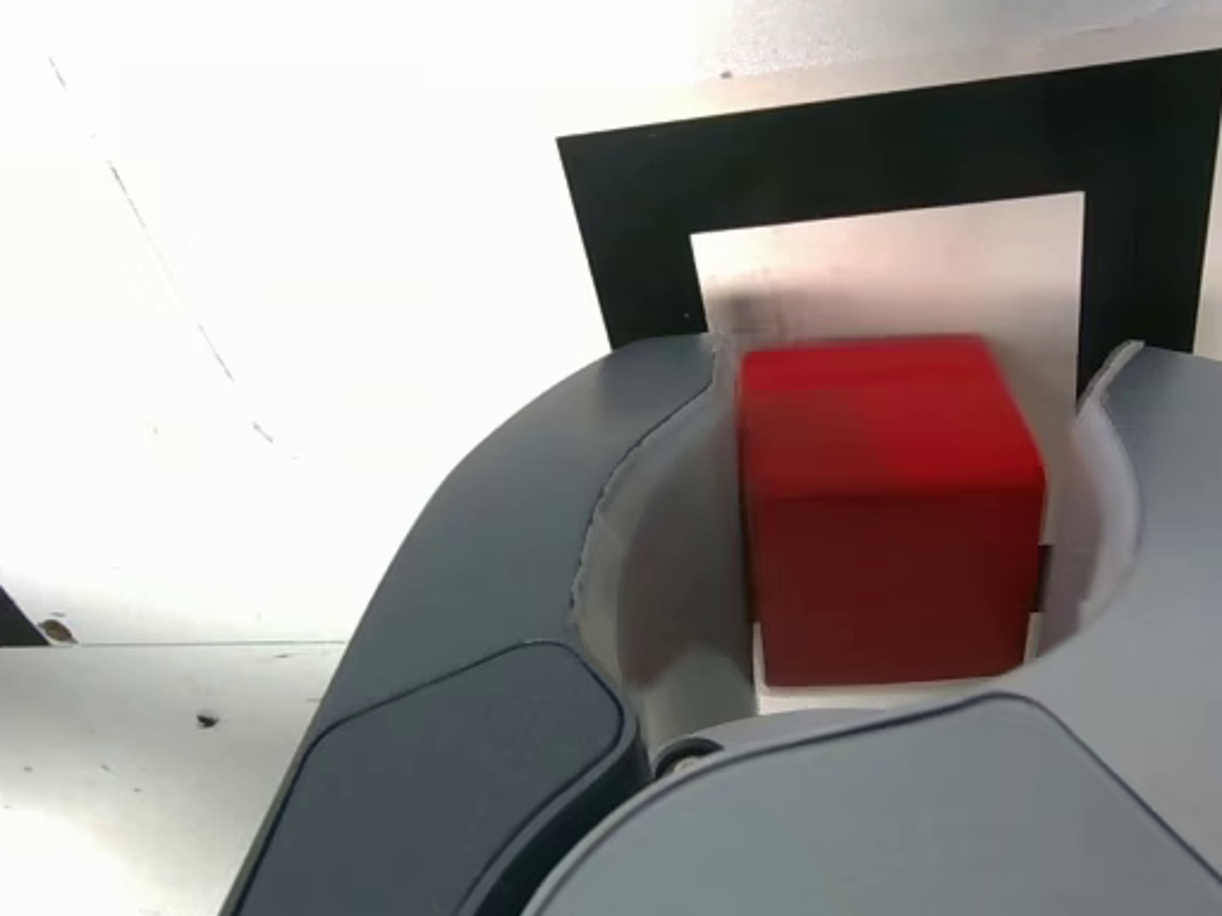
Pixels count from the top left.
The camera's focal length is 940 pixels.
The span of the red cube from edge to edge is 3.9 centimeters.
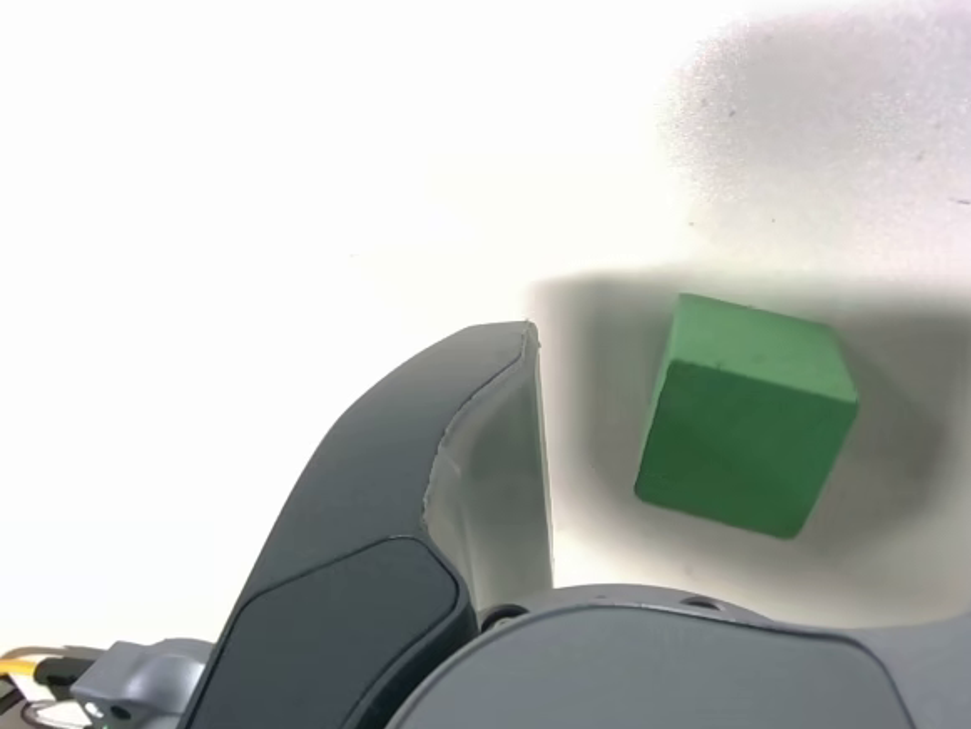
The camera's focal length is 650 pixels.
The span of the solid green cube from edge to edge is 4.0 centimeters.
